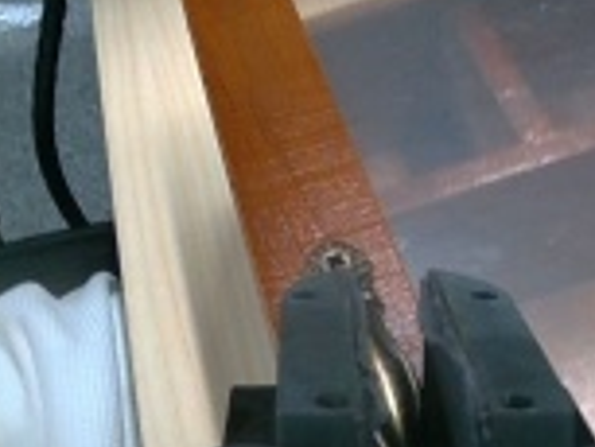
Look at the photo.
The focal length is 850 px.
point [429, 106] range from camera: 7.7 inches
camera proximity point [1, 36] vs point [316, 145]: point [316, 145]
point [118, 29] vs point [511, 239] nearer camera: point [511, 239]
point [499, 106] camera depth: 7.7 inches
